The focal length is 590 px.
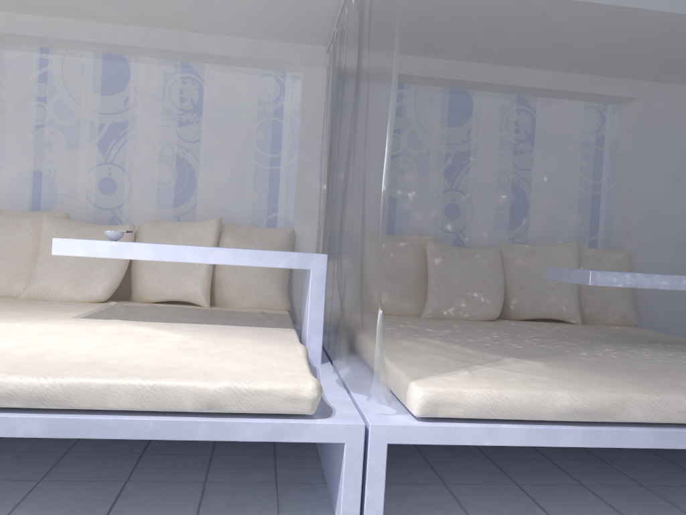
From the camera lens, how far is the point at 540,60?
11.9 ft

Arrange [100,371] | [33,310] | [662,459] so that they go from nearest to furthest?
[100,371]
[662,459]
[33,310]

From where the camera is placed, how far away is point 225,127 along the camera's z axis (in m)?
3.75

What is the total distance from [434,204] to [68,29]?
2.44 meters

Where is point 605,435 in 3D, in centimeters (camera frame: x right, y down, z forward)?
(76, 52, 173)

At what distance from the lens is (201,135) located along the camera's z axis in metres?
3.73

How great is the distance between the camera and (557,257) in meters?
3.71

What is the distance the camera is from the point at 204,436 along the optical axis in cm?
158

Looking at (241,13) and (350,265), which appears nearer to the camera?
(350,265)

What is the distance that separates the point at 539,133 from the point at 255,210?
1980mm

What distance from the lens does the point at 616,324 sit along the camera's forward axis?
12.3ft

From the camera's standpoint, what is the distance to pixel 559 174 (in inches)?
159

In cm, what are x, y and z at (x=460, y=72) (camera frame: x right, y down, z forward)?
(74, -116, 374)

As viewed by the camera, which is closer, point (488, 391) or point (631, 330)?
point (488, 391)

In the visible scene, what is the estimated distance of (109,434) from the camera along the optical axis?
1546mm

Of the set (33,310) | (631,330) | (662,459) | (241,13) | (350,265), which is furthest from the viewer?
(631,330)

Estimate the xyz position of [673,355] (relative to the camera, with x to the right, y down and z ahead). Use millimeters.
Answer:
(1381, 410, 2481)

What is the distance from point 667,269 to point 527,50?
1749 millimetres

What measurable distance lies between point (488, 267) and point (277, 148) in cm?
152

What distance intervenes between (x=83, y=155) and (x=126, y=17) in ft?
2.83

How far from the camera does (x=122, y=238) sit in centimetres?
336

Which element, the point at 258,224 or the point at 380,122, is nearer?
the point at 380,122

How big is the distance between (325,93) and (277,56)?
0.42 meters
